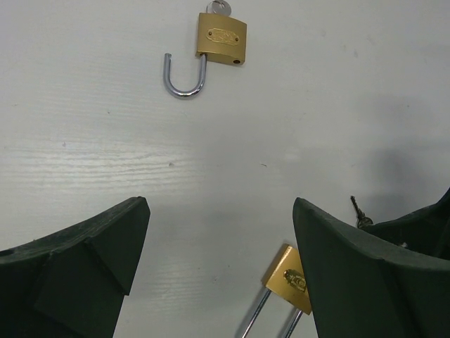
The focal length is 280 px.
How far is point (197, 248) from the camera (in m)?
0.252
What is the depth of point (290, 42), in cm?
29.8
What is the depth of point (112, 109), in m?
0.241
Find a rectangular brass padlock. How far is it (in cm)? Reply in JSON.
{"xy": [222, 34], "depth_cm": 25.8}
